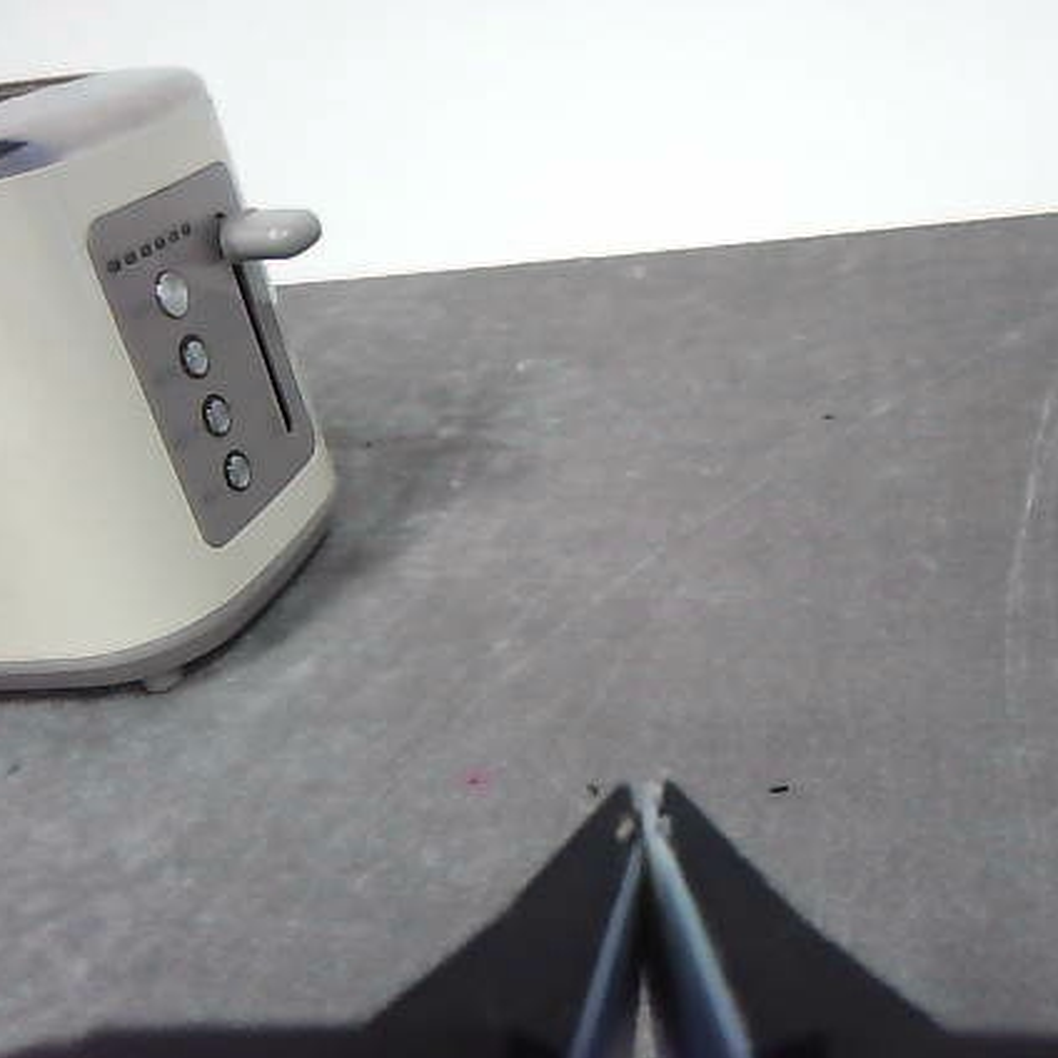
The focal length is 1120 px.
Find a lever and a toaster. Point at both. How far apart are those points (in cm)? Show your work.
Lever: pixel (258, 235), depth ≈ 37.0 cm
Toaster: pixel (86, 467), depth ≈ 34.0 cm
Gap in the image plane ≈ 9.0 cm
Depth gap = 37.0 - 34.0 = 3.0 cm
Total distance = √(gap in the image plane² + depth gap²) = √(9.0² + 3.0²) = 9.5 cm
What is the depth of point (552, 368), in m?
0.606
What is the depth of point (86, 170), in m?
0.322
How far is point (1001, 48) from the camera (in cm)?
66.0
